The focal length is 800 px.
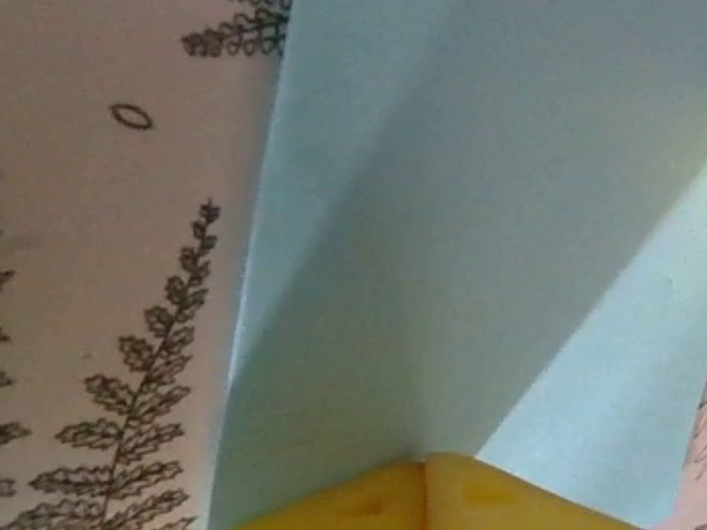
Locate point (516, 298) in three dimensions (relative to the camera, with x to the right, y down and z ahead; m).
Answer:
(0.020, 0.004, 0.096)

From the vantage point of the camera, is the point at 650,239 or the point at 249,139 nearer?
the point at 249,139

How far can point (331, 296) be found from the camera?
7.7 centimetres

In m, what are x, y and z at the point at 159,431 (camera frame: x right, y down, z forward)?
(-0.016, 0.014, 0.070)

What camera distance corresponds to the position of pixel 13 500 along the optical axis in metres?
0.064

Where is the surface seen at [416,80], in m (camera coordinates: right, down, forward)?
(0.006, -0.017, 0.073)

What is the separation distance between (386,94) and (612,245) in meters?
0.047

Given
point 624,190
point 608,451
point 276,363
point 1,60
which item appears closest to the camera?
point 1,60

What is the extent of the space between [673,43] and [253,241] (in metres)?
0.063

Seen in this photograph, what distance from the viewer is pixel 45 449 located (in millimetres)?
64

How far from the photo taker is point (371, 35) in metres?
0.068

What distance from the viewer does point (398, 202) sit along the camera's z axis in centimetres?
7.8

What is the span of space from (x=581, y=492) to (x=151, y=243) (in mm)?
88

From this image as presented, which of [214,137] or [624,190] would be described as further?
[624,190]

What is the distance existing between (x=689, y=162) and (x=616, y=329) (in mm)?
26

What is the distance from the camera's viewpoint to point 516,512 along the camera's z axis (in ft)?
0.252

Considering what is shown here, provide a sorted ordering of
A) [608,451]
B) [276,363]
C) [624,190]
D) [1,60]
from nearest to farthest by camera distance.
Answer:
[1,60], [276,363], [624,190], [608,451]

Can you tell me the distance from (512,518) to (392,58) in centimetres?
4.4

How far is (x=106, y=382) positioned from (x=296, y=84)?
2.8 centimetres

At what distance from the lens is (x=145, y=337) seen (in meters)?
0.066

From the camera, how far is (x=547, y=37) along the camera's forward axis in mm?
83

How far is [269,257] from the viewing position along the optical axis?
0.070 meters

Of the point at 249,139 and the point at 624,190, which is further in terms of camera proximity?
the point at 624,190
